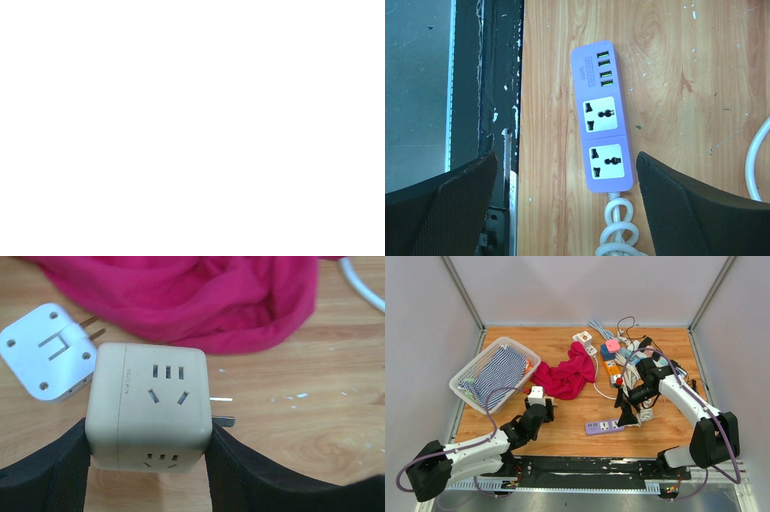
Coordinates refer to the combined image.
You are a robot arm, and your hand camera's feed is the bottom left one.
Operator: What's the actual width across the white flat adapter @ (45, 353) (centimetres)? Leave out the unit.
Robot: 5.8
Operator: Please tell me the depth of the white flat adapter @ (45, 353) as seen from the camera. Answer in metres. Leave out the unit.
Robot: 0.203
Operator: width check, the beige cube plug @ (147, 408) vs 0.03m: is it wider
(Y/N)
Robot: Y.
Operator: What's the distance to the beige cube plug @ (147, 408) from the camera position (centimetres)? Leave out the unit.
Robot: 12.3
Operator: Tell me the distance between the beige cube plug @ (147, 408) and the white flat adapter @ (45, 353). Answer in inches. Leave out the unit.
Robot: 4.5
